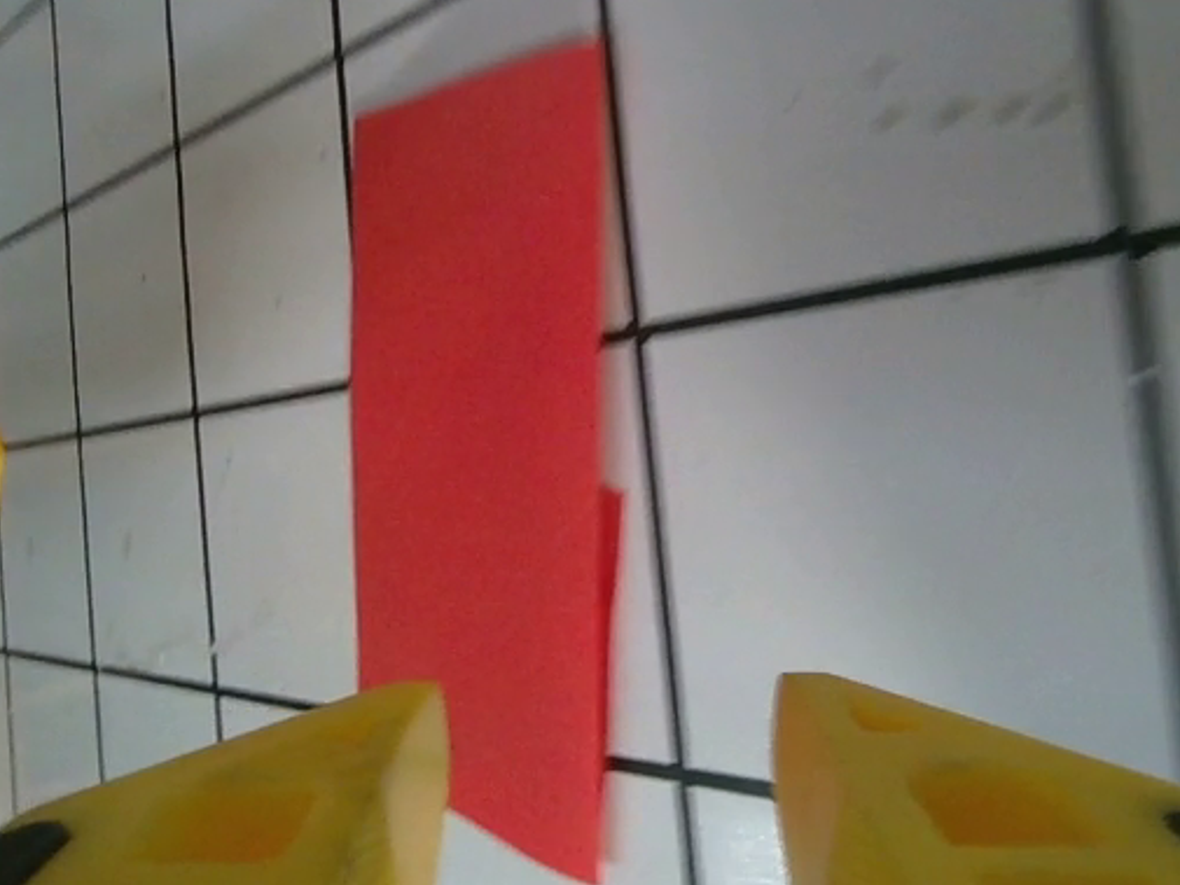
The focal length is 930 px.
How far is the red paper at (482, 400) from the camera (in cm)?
24.7
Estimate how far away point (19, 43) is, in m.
0.432
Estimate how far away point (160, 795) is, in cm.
6.9
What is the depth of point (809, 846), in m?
0.079
